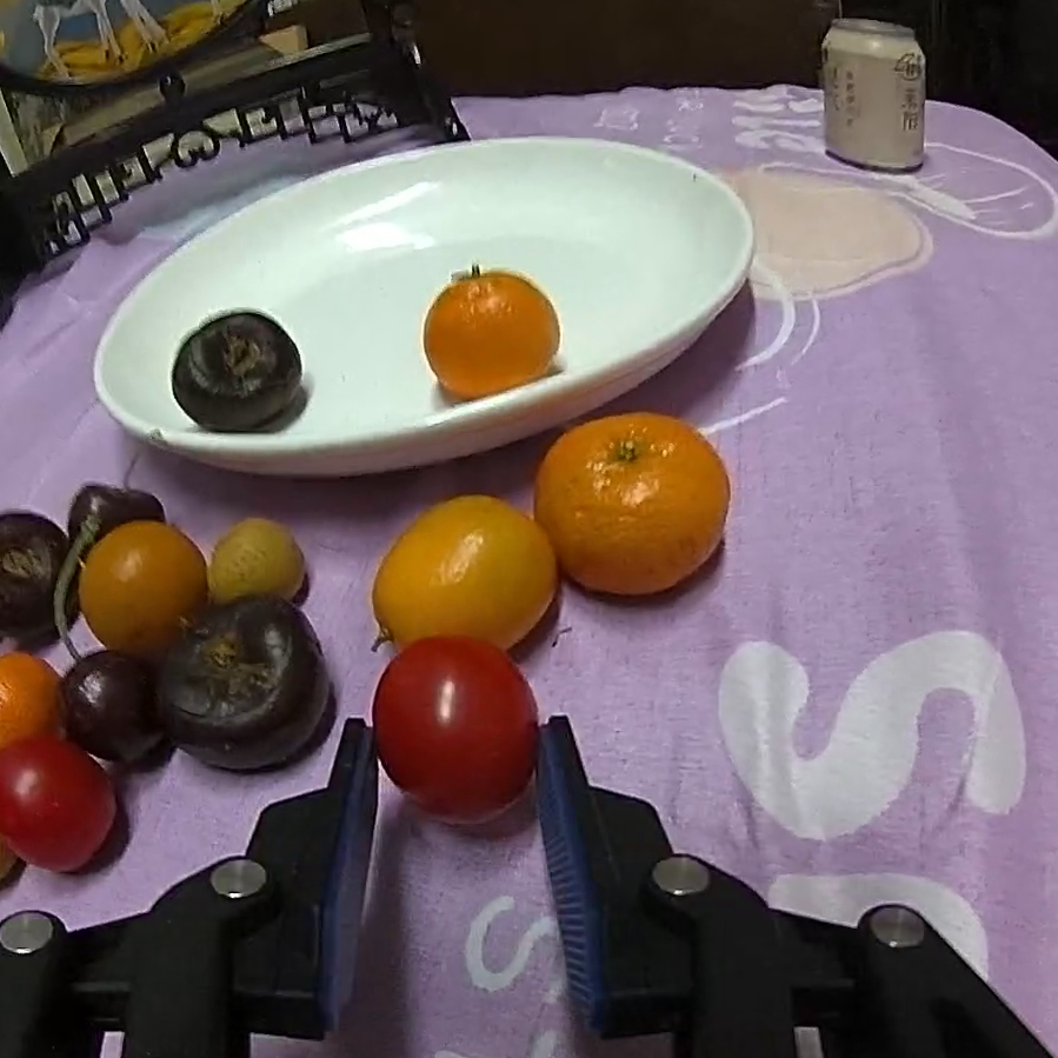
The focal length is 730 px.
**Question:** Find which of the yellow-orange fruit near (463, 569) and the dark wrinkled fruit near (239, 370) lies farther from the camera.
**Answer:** The dark wrinkled fruit.

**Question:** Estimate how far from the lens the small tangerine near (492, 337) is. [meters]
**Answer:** About 0.199 m.

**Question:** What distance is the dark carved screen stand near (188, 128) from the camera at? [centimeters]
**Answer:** About 44.9 cm.

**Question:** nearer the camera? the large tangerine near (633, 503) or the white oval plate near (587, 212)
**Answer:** The large tangerine.

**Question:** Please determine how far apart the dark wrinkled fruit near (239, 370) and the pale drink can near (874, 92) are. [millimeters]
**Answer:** About 375 mm.

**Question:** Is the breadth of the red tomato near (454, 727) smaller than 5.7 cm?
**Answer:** Yes.

